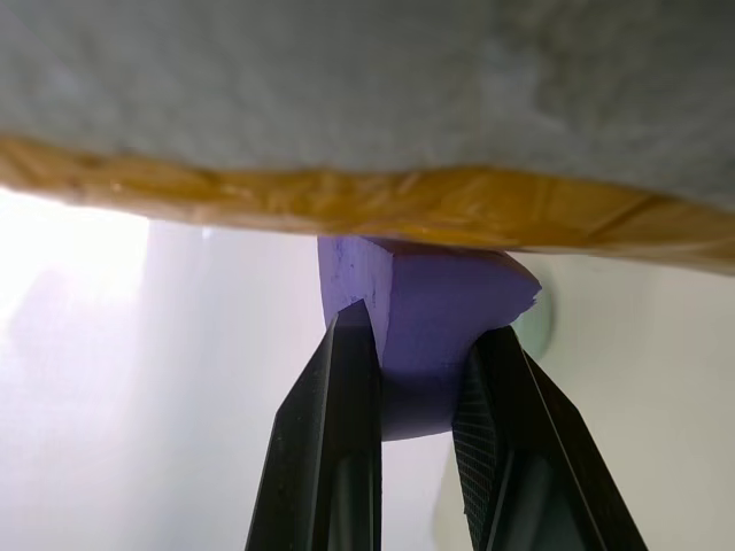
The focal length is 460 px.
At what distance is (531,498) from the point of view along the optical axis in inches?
2.50

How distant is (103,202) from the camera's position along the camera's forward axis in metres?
0.07

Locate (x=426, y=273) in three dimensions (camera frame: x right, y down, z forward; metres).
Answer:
(0.008, -0.001, 0.064)

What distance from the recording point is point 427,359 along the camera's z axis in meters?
0.07

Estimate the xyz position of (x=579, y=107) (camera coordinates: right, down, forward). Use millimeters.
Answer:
(23, -18, 48)

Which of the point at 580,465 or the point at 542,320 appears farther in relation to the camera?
the point at 542,320

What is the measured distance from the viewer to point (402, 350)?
0.07 m

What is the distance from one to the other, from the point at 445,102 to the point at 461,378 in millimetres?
46

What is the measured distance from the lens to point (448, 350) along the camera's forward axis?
72mm

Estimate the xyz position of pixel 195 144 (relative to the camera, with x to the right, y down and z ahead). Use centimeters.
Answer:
(-2.1, -1.7, 5.6)

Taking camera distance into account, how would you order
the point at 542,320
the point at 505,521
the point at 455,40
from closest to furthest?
the point at 455,40 → the point at 505,521 → the point at 542,320

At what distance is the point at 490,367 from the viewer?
0.07 m

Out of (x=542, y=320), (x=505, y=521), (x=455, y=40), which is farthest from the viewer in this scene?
(x=542, y=320)

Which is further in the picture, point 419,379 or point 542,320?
point 542,320

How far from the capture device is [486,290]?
0.07 metres

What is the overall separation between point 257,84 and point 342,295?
0.06 meters

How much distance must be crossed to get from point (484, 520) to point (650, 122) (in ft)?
0.19

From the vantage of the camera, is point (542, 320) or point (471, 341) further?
point (542, 320)

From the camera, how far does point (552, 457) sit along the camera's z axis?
0.201 ft

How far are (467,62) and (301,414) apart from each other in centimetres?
5.0

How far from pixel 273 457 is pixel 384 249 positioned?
1.29 inches

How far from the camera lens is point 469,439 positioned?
7.4 cm

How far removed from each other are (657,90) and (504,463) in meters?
0.05
